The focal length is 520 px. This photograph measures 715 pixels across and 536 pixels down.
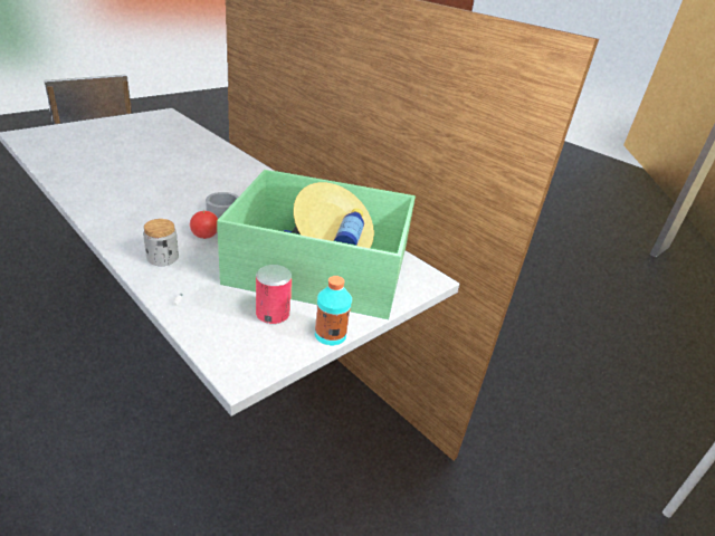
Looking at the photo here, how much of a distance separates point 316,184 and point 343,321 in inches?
14.10

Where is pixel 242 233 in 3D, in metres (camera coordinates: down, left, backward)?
(-0.074, 0.247, -1.116)

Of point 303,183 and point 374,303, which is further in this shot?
point 303,183

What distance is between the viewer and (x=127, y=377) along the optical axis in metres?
2.152

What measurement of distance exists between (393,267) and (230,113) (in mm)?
1635

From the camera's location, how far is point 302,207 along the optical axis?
3.888 feet

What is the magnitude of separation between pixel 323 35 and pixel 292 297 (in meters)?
1.064

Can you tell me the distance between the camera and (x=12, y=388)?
2.040 m

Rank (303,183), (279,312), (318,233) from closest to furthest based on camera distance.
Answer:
(279,312), (318,233), (303,183)

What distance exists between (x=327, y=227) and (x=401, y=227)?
0.241 meters

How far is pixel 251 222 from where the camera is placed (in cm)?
132.4

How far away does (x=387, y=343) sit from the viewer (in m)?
2.076

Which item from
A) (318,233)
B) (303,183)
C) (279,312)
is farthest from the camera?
(303,183)

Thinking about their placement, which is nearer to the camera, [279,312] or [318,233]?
[279,312]

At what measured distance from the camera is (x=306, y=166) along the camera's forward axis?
2.100m

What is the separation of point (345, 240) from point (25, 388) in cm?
168.1

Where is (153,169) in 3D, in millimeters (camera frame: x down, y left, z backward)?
(-324, 667, -1683)

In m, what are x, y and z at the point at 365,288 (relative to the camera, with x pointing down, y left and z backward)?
(0.045, -0.018, -1.131)

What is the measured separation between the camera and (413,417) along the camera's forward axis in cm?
209.9

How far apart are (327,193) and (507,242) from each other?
57.9cm

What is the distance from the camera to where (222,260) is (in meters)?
1.166

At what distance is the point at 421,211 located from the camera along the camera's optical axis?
1.718 m

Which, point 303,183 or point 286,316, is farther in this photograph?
point 303,183
